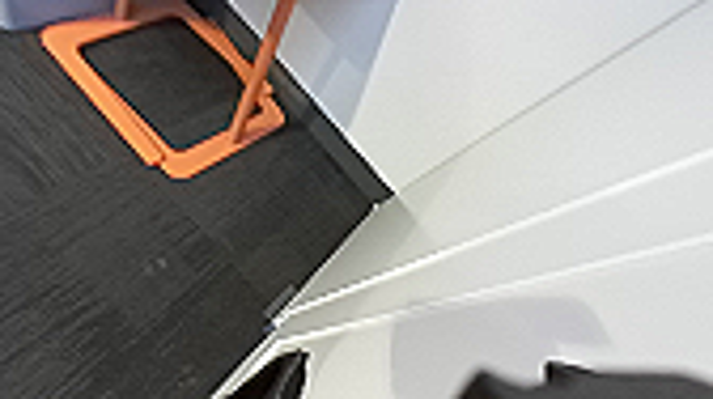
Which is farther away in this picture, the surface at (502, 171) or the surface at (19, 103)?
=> surface at (19, 103)
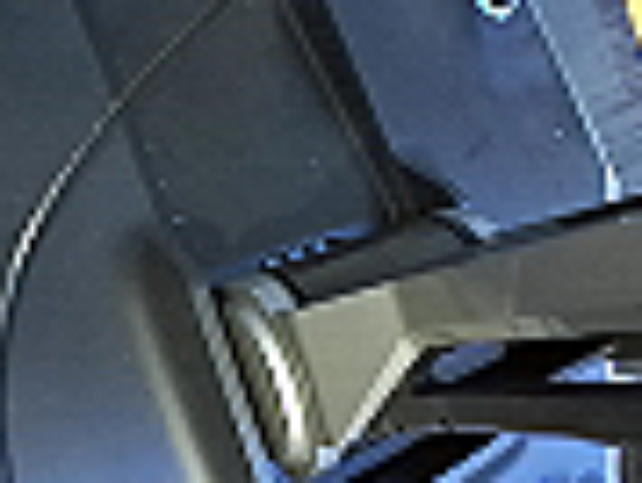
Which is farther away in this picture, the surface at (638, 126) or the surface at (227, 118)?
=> surface at (638, 126)
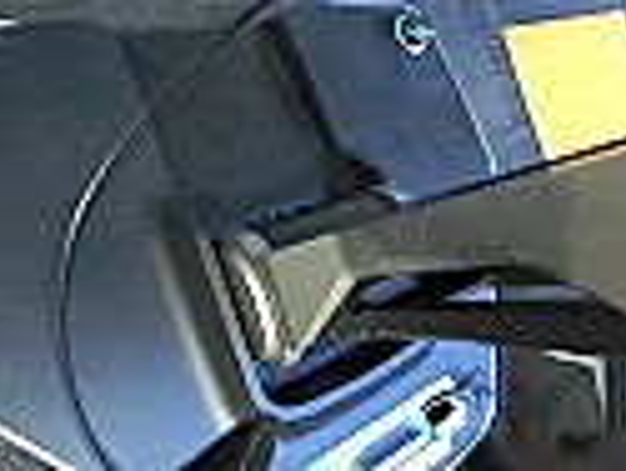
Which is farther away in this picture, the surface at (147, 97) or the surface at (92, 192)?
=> surface at (147, 97)
